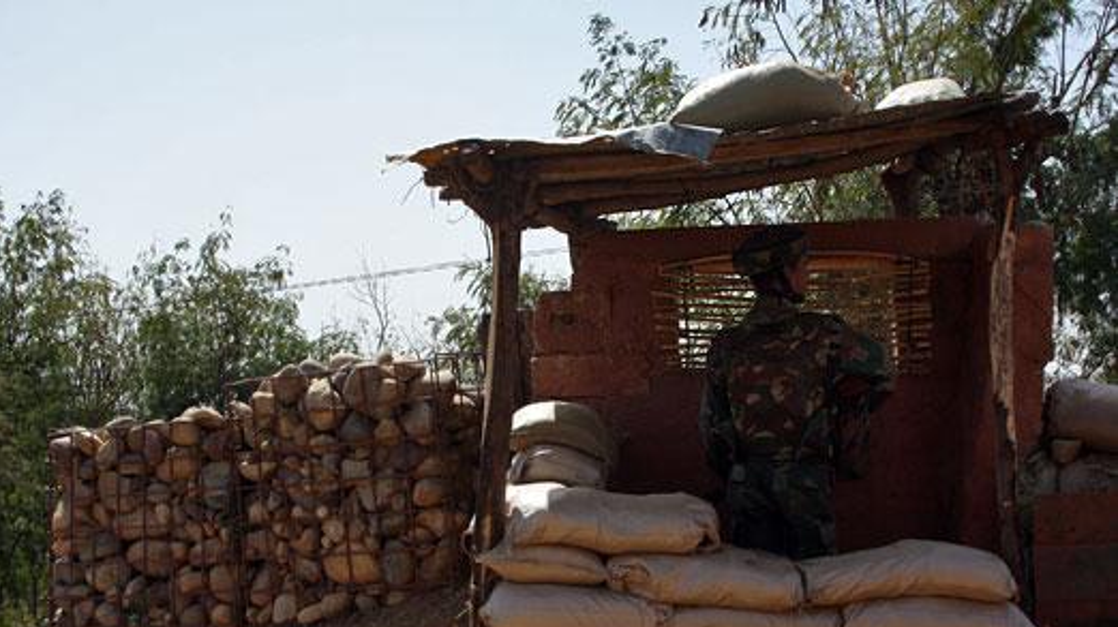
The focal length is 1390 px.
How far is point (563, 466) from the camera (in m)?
5.41
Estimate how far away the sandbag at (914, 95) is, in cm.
538.3
